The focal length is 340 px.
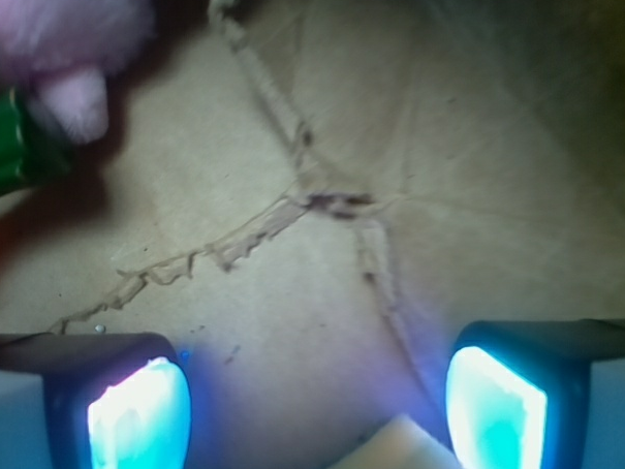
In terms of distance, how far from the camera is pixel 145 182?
7.4cm

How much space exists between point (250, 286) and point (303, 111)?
0.127ft

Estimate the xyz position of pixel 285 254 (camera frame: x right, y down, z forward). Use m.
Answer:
(-0.006, 0.004, 0.071)

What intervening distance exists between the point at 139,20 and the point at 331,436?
96 millimetres

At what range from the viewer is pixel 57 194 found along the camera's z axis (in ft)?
0.237

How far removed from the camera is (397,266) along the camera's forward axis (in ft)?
0.227

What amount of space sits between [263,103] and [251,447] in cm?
7.2

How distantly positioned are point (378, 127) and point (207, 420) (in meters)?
0.070

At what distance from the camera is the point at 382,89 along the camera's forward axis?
3.05 inches

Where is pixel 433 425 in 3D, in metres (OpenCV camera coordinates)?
(0.023, 0.036, 0.064)

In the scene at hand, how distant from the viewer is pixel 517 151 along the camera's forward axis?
0.249ft

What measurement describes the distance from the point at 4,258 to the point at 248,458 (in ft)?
0.221

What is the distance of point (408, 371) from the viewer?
0.214ft

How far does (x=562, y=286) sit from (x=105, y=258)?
95 millimetres

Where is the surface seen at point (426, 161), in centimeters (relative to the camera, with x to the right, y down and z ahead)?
(2.5, -1.6, 7.5)

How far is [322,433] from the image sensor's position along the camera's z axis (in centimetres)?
6.3

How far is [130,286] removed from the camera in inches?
2.69

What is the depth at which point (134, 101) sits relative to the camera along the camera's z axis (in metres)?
0.079
